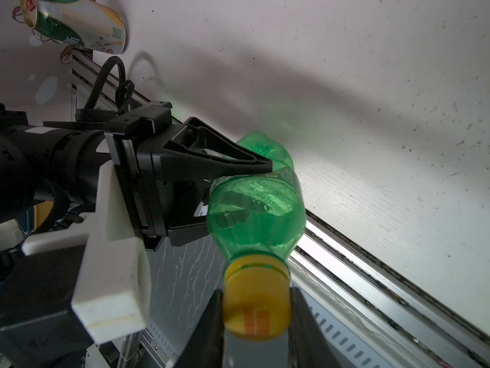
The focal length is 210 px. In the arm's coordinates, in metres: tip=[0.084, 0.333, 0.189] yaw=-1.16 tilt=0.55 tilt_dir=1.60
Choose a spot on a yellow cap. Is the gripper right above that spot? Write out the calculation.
Yellow cap: at (257, 297)
Going straight down, the gripper lands at: (257, 299)
Offset right in the image: about 0.007 m
Offset up in the image: about 0.012 m
Image right, in the arm's axes = (cos(yaw), sin(yaw)) = (cos(-1.16), sin(-1.16)) = (0.399, -0.917)
Image up, in the arm's axes = (-sin(yaw), cos(yaw)) = (0.917, 0.399)
Move = offset right * image right + offset up * image up = 0.007 * (0.399, -0.917) + 0.012 * (0.917, 0.399) = (0.014, -0.002) m
New position = tip + move = (0.084, 0.333) + (0.014, -0.002) = (0.098, 0.331) m
Length of the move = sqrt(0.014^2 + (-0.002)^2) = 0.014 m
Lined up (within 0.02 m)? 0.014 < 0.02, so yes
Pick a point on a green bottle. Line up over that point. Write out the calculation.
Green bottle: at (257, 208)
Going straight down, the gripper lands at: (257, 299)
Offset right in the image: about -0.017 m
Offset up in the image: about 0.028 m
Image right, in the arm's axes = (cos(yaw), sin(yaw)) = (cos(-1.16), sin(-1.16)) = (0.399, -0.917)
Image up, in the arm's axes = (-sin(yaw), cos(yaw)) = (0.917, 0.399)
Move = offset right * image right + offset up * image up = -0.017 * (0.399, -0.917) + 0.028 * (0.917, 0.399) = (0.019, 0.027) m
New position = tip + move = (0.084, 0.333) + (0.019, 0.027) = (0.103, 0.360) m
Length of the move = sqrt(0.019^2 + 0.027^2) = 0.033 m
Lined up before the move (within 0.02 m)? 0.033 >= 0.02, so no
